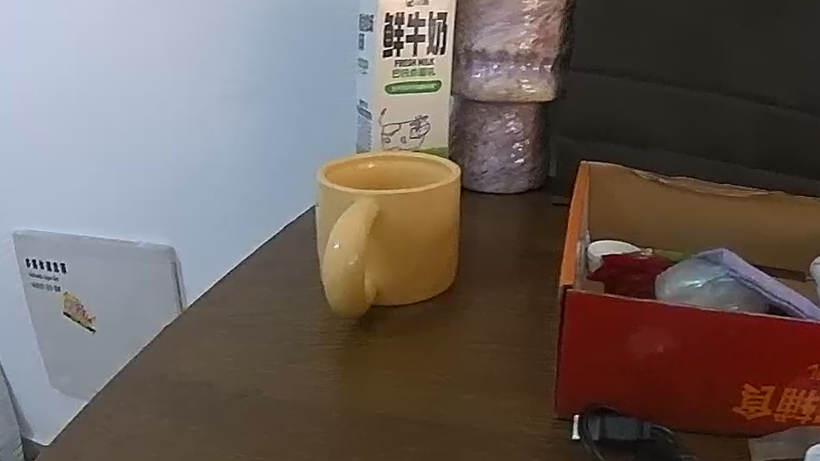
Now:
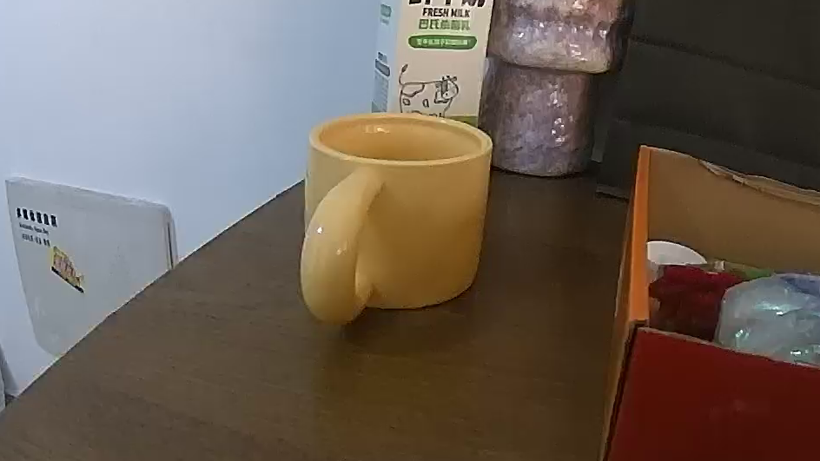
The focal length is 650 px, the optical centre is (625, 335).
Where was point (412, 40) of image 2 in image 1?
[387, 88]
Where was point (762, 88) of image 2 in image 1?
[685, 101]
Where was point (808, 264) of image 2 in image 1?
[723, 244]
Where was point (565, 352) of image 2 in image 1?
[528, 327]
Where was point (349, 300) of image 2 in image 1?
[361, 299]
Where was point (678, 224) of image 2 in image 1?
[616, 223]
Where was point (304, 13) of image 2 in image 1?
[286, 65]
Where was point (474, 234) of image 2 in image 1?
[451, 243]
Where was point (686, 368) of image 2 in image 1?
[602, 315]
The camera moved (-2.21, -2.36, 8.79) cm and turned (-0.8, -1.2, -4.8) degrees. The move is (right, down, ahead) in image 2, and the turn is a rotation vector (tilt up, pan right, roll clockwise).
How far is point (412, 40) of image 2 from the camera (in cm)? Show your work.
In image 1: (387, 88)
Lens distortion: too large to triangulate
Depth: about 41.3 cm
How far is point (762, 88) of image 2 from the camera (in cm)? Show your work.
In image 1: (685, 101)
Lens distortion: too large to triangulate
Depth: about 47.7 cm
